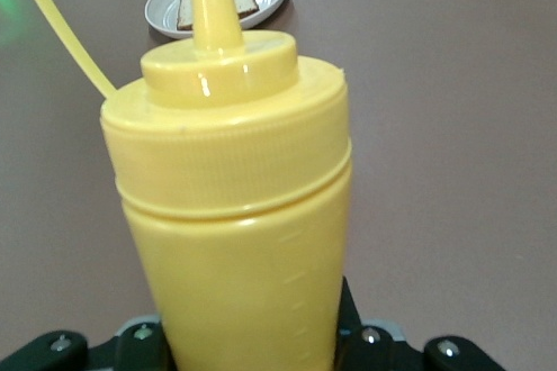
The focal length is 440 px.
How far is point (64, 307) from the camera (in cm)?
32.0
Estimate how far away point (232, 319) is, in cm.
9.5
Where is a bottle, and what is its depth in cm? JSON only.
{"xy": [228, 142], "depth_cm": 8.0}
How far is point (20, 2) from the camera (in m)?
0.73
